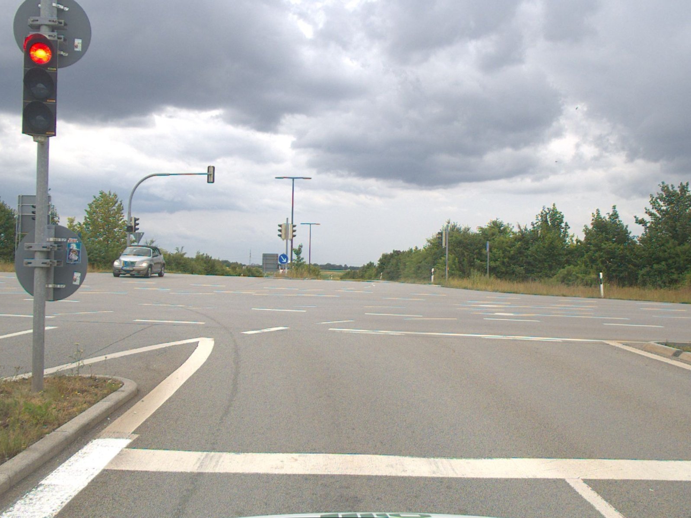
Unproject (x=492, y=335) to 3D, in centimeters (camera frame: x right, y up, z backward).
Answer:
(292, -145, -1391)

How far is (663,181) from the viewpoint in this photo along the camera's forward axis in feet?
143

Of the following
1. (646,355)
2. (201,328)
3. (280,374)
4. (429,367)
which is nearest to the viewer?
(280,374)

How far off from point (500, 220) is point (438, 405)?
45045mm

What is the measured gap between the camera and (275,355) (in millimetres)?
10254

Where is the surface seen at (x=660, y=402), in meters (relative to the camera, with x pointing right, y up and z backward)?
(3.46, -1.50, -7.68)

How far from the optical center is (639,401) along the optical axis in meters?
7.70

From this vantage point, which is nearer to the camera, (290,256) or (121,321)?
(121,321)

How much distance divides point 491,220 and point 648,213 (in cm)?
1054

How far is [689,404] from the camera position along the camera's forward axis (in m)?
7.56

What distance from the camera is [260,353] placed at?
10438 millimetres

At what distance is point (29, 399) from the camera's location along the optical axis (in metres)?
6.12

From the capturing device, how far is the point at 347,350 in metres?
11.1

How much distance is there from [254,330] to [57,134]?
23.3 feet

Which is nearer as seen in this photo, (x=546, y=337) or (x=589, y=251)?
(x=546, y=337)

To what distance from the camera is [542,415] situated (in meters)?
6.92

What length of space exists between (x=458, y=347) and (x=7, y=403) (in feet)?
25.1

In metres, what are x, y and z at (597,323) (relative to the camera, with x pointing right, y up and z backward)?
(6.17, -1.52, -17.17)

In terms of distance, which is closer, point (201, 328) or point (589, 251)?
point (201, 328)

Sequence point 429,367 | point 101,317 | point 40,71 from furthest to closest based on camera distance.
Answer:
point 101,317
point 429,367
point 40,71

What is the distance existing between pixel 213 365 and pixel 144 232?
132ft

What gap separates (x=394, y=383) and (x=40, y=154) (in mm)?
4607

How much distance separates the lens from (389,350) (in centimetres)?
1132
